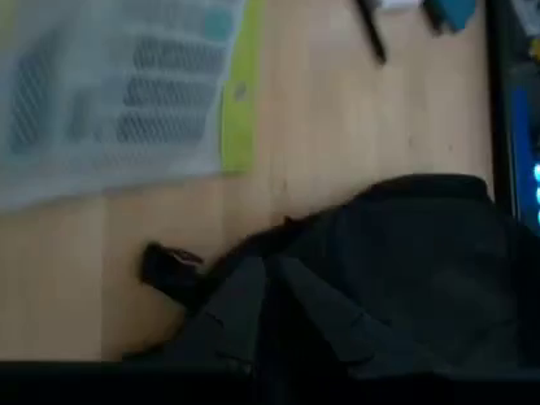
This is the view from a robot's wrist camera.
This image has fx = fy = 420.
The nearer to the camera, of pixel (447, 169) and pixel (515, 331), is pixel (515, 331).
Pixel (353, 278) sits 285 millimeters from the camera.
In camera coordinates, pixel (304, 107) has a depth of 370 millimeters.
